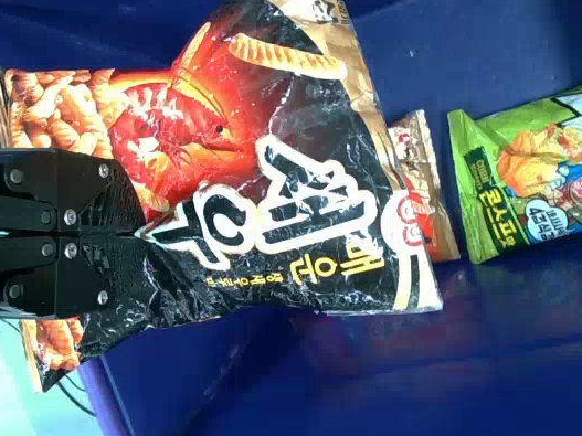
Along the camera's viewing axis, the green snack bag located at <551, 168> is 22.9 cm out.
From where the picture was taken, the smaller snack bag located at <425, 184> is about 25.8 cm away.
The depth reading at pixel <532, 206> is 23.4 cm.
